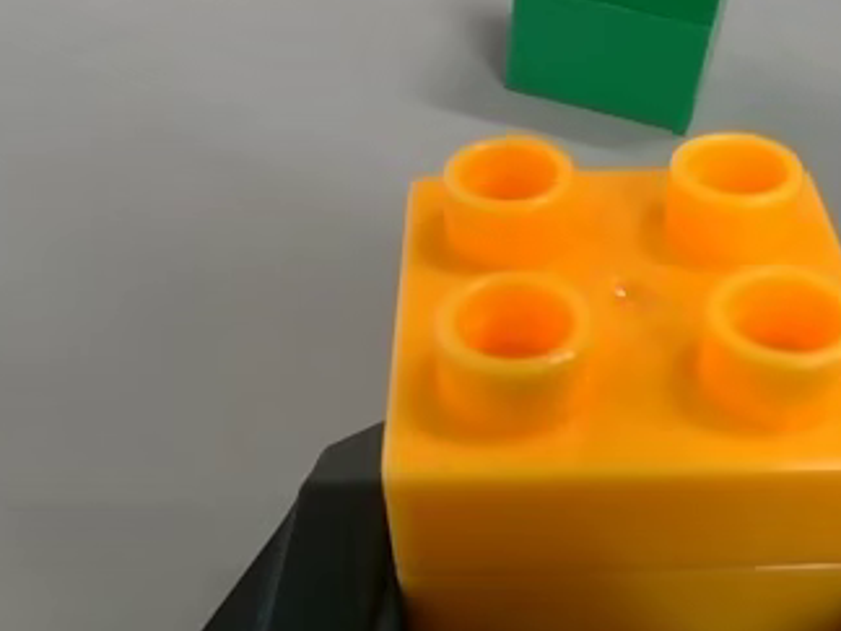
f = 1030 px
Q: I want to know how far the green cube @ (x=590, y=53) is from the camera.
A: 17.4 cm, roughly.
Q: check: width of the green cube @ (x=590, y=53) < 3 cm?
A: yes
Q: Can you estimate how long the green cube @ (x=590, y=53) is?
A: Estimated 3.3 cm.
